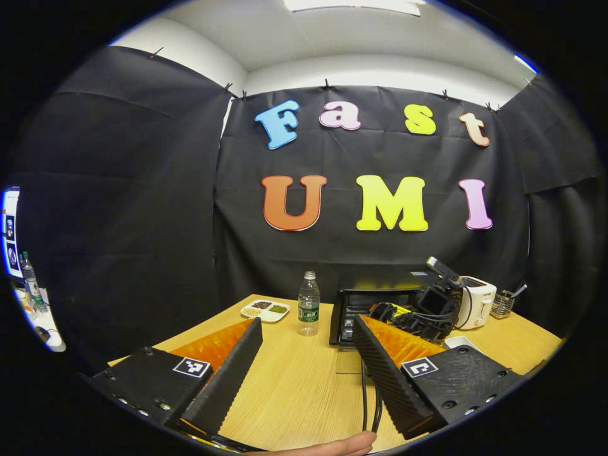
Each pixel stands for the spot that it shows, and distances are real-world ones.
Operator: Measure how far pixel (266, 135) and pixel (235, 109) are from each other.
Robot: The segment joining pixel (266, 135) and pixel (235, 109) has a length of 0.336m.
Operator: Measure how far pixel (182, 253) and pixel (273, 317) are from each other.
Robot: The segment joining pixel (182, 253) and pixel (273, 317) has a length of 0.502m.
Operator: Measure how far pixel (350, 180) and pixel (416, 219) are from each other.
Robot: The segment joining pixel (350, 180) and pixel (416, 219) has a length of 0.366m.
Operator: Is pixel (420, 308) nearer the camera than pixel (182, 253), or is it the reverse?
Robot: Of pixel (182, 253) and pixel (420, 308), the one nearer the lens is pixel (420, 308).
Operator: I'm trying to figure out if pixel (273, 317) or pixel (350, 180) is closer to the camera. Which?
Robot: Out of pixel (273, 317) and pixel (350, 180), closest to the camera is pixel (273, 317).
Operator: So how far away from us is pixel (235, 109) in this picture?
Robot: Seen from the camera, pixel (235, 109) lies at a depth of 0.984m.
